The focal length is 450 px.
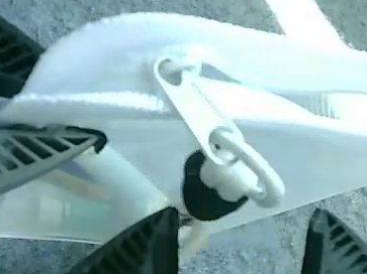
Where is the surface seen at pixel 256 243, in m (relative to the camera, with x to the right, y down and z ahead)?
(0.050, 0.074, 0.313)

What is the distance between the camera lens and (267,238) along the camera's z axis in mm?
314

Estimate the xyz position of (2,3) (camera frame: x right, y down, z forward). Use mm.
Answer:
(-135, -101, 353)

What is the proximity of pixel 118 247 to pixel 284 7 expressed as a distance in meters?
0.32

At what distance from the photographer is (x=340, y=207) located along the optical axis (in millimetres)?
326

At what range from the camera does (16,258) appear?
0.969 feet

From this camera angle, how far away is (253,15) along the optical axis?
1.222ft

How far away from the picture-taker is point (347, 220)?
0.32 meters

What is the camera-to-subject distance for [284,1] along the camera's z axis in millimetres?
380

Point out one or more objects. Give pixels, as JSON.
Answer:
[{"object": "black bead", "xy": [202, 188]}]

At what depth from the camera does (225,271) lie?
0.30 m

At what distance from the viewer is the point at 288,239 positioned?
1.035 ft
